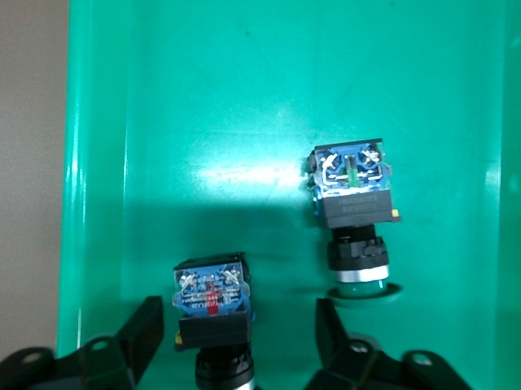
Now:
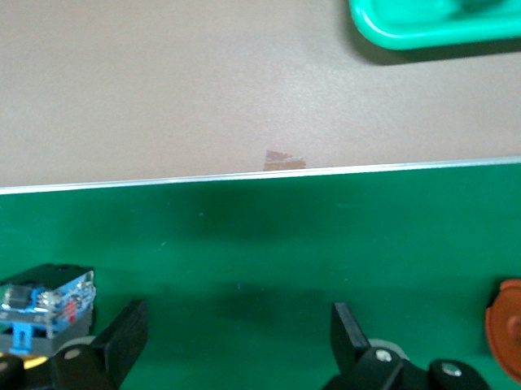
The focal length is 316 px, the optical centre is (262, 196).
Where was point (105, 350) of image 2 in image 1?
on the gripper
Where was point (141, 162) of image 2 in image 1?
out of view
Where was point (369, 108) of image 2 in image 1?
out of view
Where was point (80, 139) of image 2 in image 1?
out of view
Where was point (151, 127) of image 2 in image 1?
out of view
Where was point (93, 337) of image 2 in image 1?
on the gripper
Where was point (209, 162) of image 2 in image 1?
out of view
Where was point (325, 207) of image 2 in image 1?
out of view
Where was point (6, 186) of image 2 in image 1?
out of view
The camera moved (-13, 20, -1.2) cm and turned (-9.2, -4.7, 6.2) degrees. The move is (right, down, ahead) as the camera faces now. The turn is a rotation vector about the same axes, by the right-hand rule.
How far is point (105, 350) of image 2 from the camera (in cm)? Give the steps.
Same point in image 1: it moves with the camera, so can't triangulate
Depth by eye ~ 11.3 cm
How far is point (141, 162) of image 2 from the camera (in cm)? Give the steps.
Same point in image 1: out of view, so can't triangulate
Depth by eye ~ 23.5 cm
